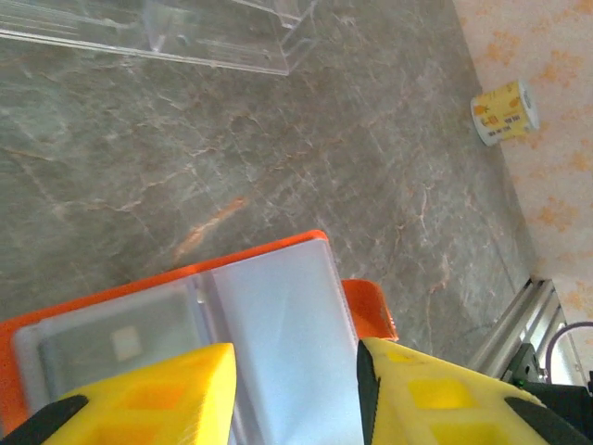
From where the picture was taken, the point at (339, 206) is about 25.6 cm away.
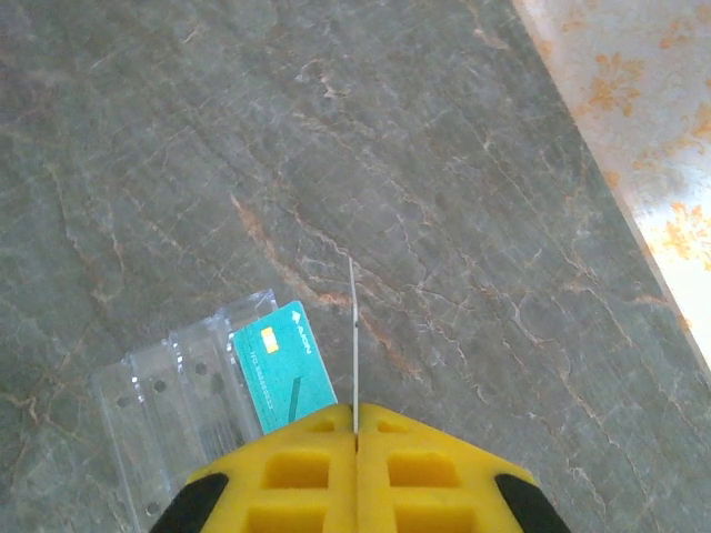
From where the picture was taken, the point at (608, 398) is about 33.4 cm away.
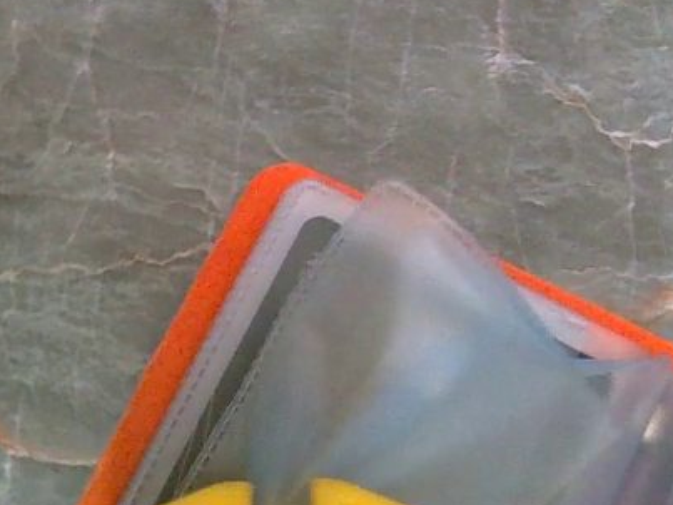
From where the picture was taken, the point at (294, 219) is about 10.5 cm away.
